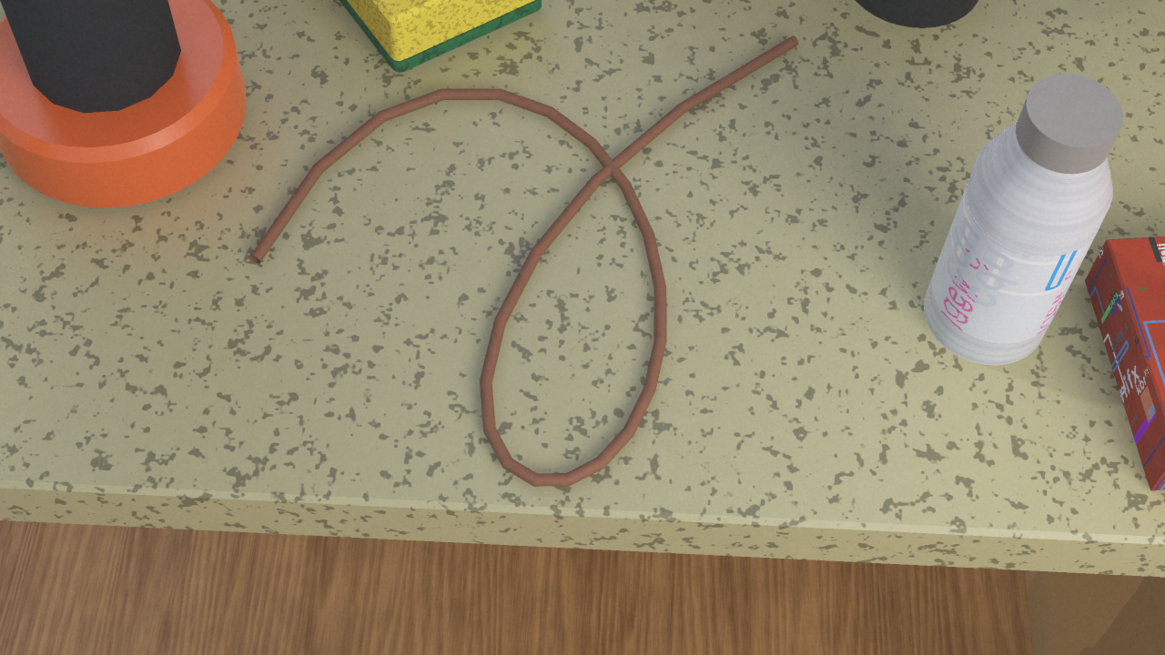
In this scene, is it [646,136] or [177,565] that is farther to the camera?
[177,565]

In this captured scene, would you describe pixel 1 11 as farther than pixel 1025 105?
Yes

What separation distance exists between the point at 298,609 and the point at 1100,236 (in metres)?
0.853

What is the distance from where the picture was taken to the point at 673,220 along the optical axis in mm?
613

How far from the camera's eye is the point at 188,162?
0.600m

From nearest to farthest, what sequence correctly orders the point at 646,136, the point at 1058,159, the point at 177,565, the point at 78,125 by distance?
the point at 1058,159, the point at 78,125, the point at 646,136, the point at 177,565

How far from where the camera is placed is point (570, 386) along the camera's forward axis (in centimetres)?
57.1

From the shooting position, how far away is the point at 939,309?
577 mm

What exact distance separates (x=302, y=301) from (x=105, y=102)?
0.334 ft

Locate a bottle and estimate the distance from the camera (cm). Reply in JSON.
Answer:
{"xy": [1025, 222], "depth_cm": 51.4}

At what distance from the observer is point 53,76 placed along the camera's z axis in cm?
57.4

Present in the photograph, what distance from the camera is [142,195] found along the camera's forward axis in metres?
0.601

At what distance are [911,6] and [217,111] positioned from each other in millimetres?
284

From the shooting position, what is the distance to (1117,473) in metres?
0.559

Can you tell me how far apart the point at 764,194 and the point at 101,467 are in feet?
0.871

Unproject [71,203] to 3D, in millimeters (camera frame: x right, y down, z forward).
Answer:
(-193, -47, 603)

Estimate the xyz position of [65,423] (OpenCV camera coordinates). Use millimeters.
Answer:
(-180, 33, 557)

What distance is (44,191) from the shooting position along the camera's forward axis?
0.603m
